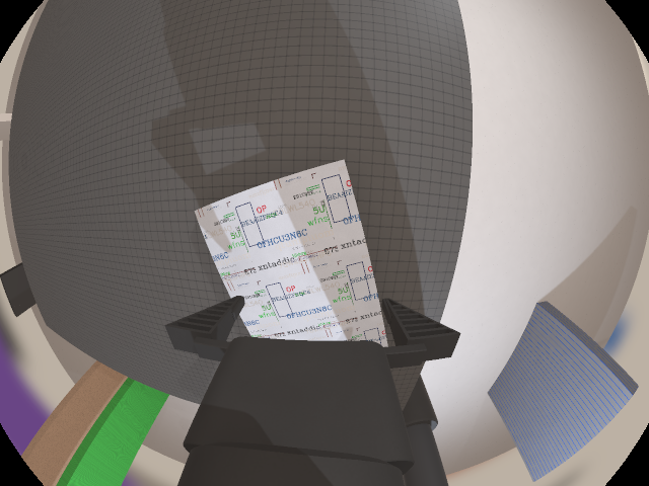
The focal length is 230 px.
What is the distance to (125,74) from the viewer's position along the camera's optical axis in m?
0.139

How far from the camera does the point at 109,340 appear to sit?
259mm

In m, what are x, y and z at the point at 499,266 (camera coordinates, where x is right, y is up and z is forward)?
(0.870, -0.118, 0.916)

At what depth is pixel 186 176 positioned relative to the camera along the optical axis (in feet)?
0.586

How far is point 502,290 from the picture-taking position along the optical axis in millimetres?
958

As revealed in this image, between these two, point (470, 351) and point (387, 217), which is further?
point (470, 351)

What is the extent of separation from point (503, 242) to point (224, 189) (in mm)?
1174

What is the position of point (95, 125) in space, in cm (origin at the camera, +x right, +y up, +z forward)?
(-27.9, 14.4, 15.4)

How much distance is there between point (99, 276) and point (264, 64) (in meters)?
0.343

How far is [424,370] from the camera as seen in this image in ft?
3.683

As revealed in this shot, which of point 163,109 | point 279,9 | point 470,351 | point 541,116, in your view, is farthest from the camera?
point 470,351

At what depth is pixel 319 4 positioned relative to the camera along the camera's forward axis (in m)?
0.127

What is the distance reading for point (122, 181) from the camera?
7.01 inches

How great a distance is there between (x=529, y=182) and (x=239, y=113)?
4.096ft

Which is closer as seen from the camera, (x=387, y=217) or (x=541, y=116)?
(x=387, y=217)

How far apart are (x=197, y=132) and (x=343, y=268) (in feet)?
0.574

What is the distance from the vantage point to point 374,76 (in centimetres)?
15.1
